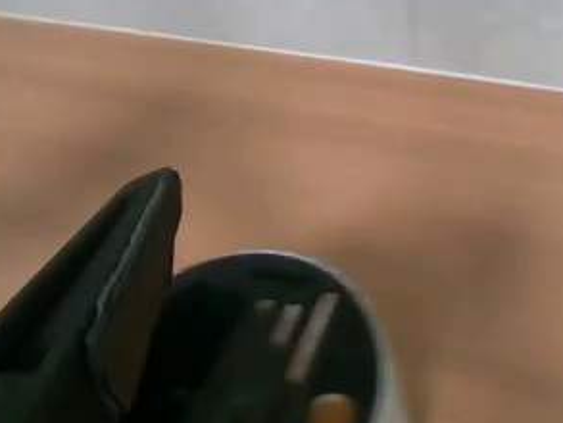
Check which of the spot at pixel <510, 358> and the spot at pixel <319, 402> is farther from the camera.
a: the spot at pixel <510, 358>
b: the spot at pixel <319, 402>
a
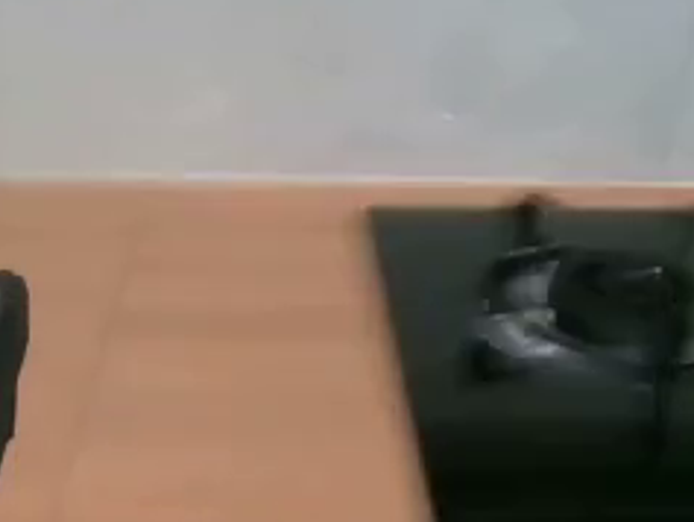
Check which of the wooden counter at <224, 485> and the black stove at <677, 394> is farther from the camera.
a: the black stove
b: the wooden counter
a
